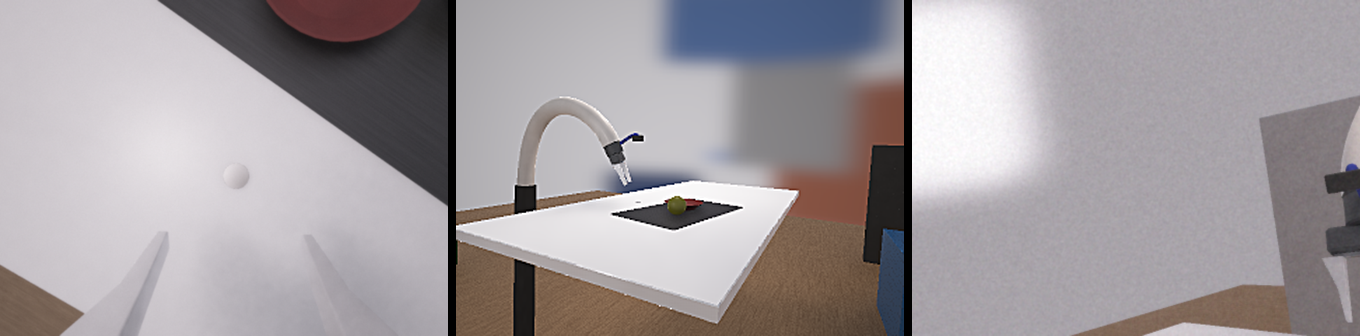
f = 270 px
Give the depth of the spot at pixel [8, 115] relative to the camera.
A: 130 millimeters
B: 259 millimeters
B
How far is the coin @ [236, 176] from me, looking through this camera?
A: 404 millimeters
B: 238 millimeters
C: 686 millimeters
B
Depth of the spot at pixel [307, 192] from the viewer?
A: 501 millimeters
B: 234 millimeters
B
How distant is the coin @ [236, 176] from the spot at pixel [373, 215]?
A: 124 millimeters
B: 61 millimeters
A
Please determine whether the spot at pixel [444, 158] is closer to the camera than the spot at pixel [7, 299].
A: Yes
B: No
A
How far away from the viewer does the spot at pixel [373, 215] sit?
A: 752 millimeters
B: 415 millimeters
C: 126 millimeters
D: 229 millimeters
D
